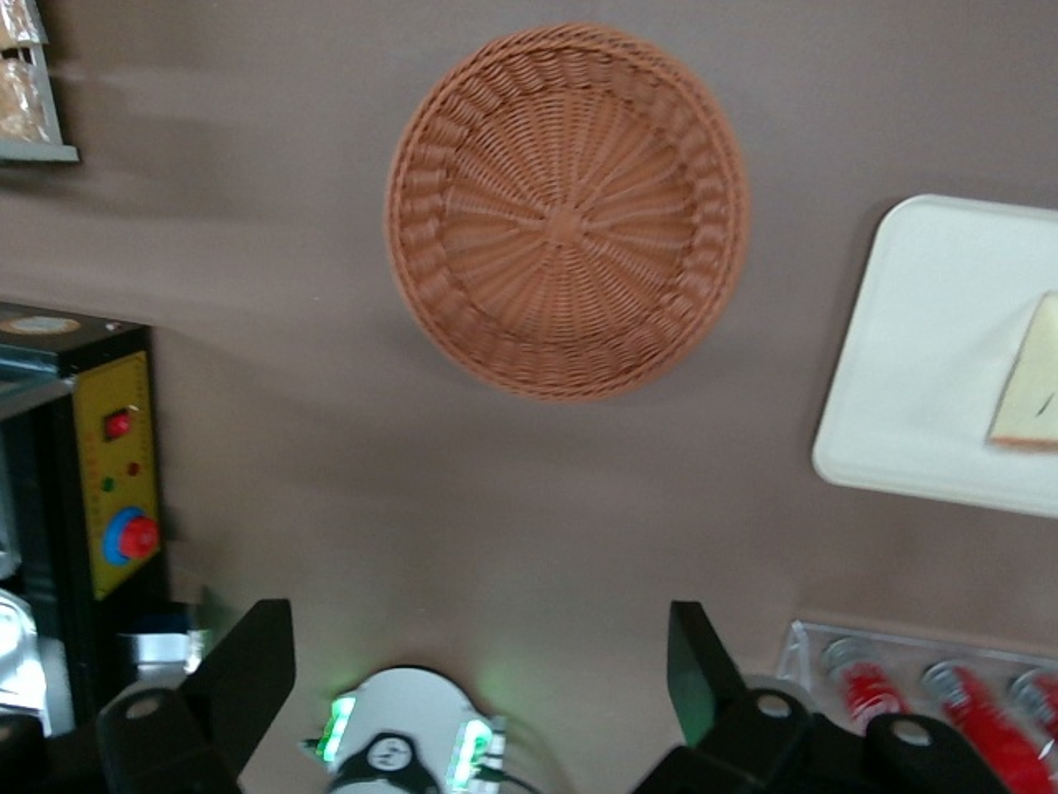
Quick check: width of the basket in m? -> 0.289
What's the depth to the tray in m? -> 0.578
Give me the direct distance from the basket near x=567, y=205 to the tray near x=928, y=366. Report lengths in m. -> 0.356
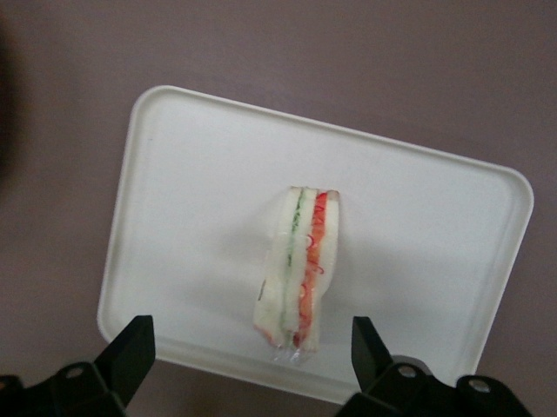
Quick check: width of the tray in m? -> 0.269
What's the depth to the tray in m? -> 0.328
